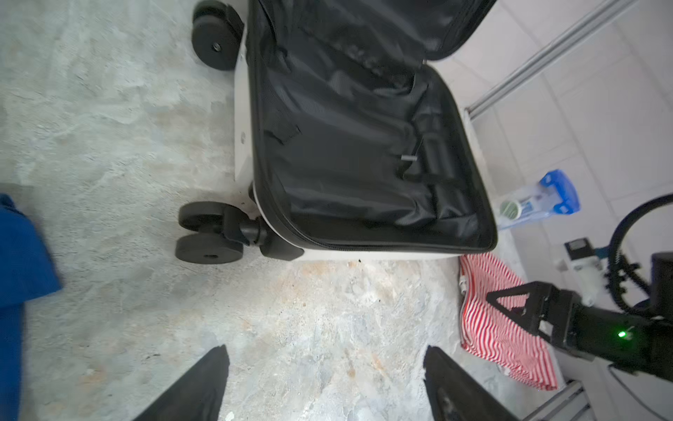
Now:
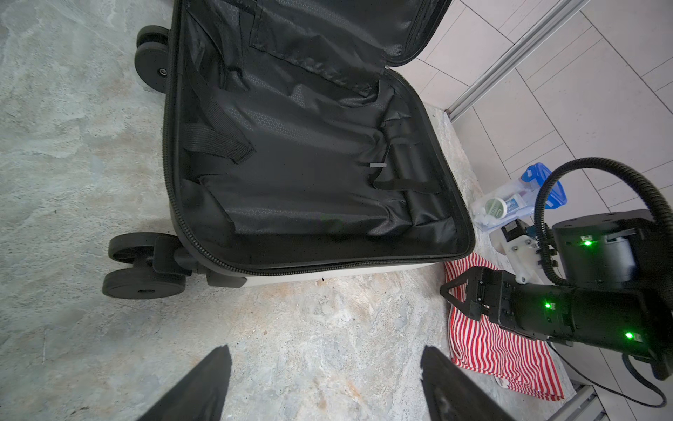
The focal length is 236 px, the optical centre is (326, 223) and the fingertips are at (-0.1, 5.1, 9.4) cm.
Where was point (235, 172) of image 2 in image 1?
[281, 152]
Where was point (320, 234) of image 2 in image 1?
[352, 219]
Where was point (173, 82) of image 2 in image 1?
[253, 63]
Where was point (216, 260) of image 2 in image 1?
[296, 230]
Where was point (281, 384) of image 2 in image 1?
[318, 352]
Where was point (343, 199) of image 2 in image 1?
[377, 188]
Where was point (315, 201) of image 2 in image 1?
[352, 187]
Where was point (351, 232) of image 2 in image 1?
[381, 219]
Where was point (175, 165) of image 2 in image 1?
[260, 142]
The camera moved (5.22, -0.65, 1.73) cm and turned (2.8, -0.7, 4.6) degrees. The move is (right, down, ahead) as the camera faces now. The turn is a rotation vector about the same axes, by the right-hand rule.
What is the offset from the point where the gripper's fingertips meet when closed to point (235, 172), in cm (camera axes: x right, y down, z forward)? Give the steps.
Match in image 1: (281, 152)
Lens distortion: small
Without the rotation = (281, 152) rotated by (-2.8, 0.7, -4.6) degrees = (280, 168)
Disparity in x = 280 − 235 = 45 px
Pixels from centre = 280 − 326 = -46 px
Depth = (focal length × move right − pixels from centre × move ahead) / disparity = (236 × 5.22 − (-46) × 1.73) / 45 = (1231.92 − (-79.58)) / 45 = 1311.5 / 45 = 29.1 cm
Right of the camera ≈ -11.2 cm
Down from the camera ≈ -5.9 cm
Offset = (right, down, depth) − fingertips = (-11.2, -5.9, 29.1) − (-0.1, 5.1, 9.4) = (-11.1, -11.0, 19.7) cm
Would the fingertips close on that exact spot? no
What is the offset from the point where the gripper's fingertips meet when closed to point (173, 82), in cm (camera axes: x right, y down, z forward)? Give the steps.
Match in image 1: (253, 63)
Lens distortion: small
Without the rotation = (253, 63) rotated by (-2.8, 0.7, -4.6) degrees = (247, 86)
Disparity in x = 247 − 173 = 74 px
Pixels from centre = 247 − 326 = -79 px
Depth = (focal length × move right − pixels from centre × move ahead) / disparity = (236 × 5.22 − (-79) × 1.73) / 74 = (1231.92 − (-136.67)) / 74 = 1368.59 / 74 = 18.5 cm
Right of the camera ≈ -11.9 cm
Down from the camera ≈ -10.4 cm
Offset = (right, down, depth) − fingertips = (-11.9, -10.4, 18.5) − (-0.1, 5.1, 9.4) = (-11.8, -15.5, 9.1) cm
Would the fingertips close on that exact spot? no
